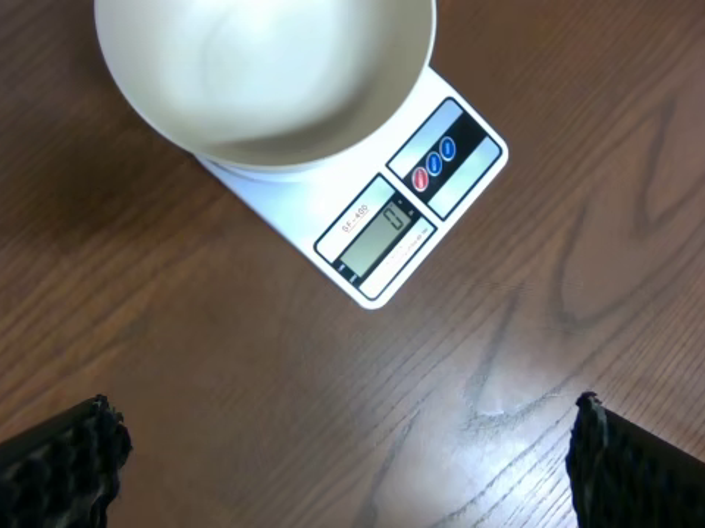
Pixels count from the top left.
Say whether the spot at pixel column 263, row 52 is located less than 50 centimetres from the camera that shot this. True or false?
true

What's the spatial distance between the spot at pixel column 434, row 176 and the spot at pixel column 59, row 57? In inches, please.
10.6

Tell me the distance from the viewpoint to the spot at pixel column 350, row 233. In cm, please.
31.4

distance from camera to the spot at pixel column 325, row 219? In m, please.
0.311

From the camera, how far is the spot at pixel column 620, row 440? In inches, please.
3.3

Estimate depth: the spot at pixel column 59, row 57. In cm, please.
32.4

